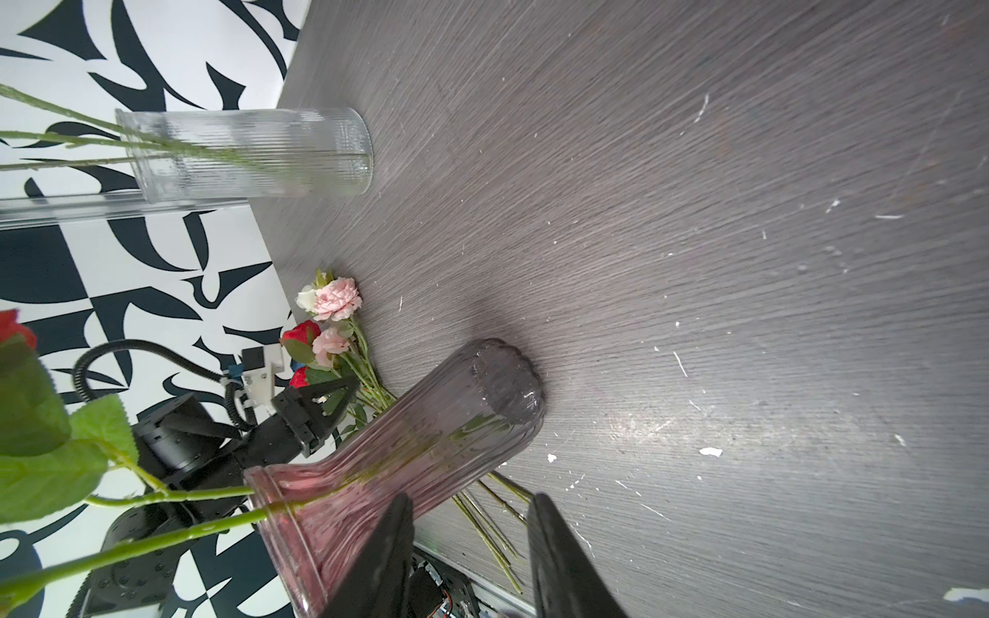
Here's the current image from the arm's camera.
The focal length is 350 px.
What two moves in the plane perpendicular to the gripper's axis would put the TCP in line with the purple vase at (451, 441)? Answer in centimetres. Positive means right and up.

(-1.3, -10.0)

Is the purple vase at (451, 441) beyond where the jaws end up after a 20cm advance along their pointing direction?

no

